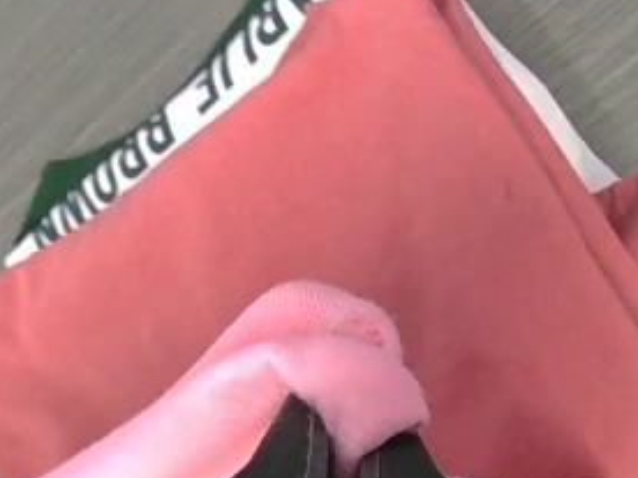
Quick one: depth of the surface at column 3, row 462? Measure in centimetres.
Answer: 35.7 cm
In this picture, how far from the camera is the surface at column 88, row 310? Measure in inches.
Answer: 13.9 in
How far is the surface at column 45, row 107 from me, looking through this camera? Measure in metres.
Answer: 0.445 m
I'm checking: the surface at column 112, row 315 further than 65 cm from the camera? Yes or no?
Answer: no
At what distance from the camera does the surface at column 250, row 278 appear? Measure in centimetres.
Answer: 31.7 cm
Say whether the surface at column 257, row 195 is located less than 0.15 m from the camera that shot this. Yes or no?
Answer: no
